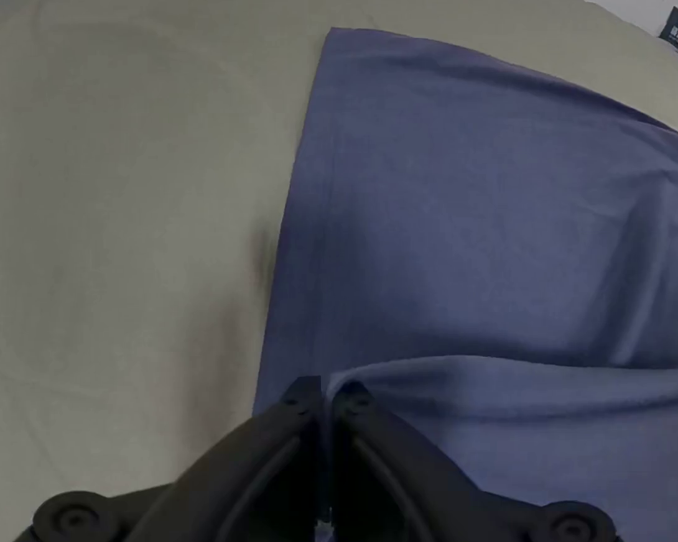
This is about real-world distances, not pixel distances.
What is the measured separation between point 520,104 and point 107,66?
323 millimetres

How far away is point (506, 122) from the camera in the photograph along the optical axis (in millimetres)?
208

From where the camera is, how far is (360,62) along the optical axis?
0.21 metres

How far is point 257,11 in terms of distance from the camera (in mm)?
260

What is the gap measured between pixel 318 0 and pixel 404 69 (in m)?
0.16

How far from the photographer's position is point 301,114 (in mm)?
193

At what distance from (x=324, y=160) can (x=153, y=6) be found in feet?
0.97

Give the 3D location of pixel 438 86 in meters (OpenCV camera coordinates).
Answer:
(0.069, -0.124, 0.212)

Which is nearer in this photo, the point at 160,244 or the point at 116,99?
the point at 160,244

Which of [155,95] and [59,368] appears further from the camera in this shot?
[155,95]

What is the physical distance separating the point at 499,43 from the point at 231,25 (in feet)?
0.85

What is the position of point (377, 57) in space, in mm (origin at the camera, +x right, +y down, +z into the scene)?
(28, -149, 217)

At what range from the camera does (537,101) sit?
0.715 feet

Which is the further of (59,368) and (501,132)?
(501,132)

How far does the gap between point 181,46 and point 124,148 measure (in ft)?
0.39

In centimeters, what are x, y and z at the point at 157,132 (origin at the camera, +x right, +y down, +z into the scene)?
(-10.8, -8.0, 17.9)

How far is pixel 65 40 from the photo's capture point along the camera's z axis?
23.3cm

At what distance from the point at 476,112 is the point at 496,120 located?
0.01 meters

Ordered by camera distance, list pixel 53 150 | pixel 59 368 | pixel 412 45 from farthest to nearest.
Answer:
pixel 412 45, pixel 53 150, pixel 59 368

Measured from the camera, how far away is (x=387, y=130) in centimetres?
19.6

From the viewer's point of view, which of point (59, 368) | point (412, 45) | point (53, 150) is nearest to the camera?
point (59, 368)

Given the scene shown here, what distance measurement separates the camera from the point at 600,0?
1.836 feet

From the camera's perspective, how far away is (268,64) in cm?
21.5
